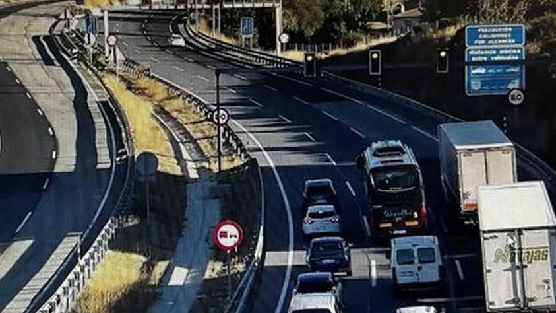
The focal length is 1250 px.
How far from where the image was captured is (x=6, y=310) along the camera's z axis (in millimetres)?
29528

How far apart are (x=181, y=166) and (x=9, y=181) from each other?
685 cm

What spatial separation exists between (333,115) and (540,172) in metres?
15.6

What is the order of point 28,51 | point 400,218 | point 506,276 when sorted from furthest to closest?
point 28,51, point 400,218, point 506,276

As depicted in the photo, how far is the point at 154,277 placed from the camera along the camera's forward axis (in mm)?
34279

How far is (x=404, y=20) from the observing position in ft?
135

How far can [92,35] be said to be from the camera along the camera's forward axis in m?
58.0

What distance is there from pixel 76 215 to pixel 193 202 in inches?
196

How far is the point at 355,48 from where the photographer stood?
1582 inches

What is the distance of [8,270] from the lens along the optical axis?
3255 cm

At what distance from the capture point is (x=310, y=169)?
1685 inches

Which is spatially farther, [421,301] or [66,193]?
[66,193]

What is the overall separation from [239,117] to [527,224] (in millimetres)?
28917

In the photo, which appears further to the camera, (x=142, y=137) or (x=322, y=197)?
(x=142, y=137)

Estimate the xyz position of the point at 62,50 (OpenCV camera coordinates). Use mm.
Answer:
(-11096, -5447, 63712)

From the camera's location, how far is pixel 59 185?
41.4 m

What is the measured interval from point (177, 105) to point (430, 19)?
1602 cm

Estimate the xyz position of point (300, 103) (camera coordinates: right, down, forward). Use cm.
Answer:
(100, -236, 5549)

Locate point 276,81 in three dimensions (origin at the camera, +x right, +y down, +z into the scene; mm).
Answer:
(-90, -3401, 56596)

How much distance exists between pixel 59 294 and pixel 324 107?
2710 cm

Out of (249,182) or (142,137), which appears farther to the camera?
(142,137)

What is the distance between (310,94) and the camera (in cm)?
5660

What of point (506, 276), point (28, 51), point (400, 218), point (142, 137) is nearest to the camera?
point (506, 276)
